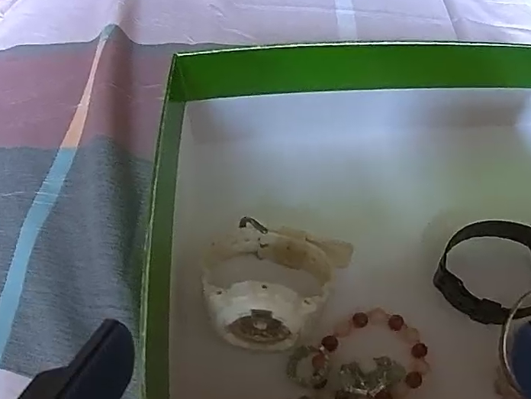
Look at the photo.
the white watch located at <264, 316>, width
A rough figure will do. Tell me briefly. Side to side, the width of the white watch located at <264, 316> is about 58 millimeters.
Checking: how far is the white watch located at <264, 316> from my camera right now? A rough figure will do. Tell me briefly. The camera sees the white watch located at <264, 316> at a depth of 195 millimeters.
